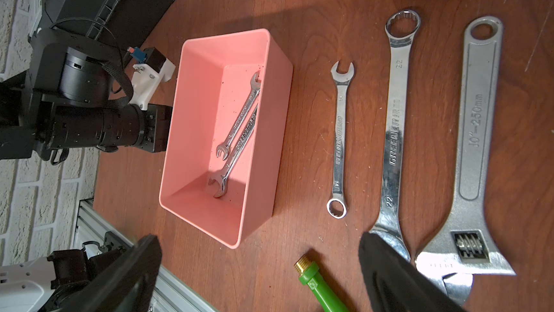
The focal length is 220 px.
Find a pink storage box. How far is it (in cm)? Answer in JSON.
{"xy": [221, 61], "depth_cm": 36.8}
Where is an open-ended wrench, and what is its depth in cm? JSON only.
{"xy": [461, 253], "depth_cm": 19.2}
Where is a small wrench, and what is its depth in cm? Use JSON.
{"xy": [341, 78], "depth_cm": 27.0}
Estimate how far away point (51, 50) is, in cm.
21.0
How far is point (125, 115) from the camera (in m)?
0.31
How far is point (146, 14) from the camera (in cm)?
49.9
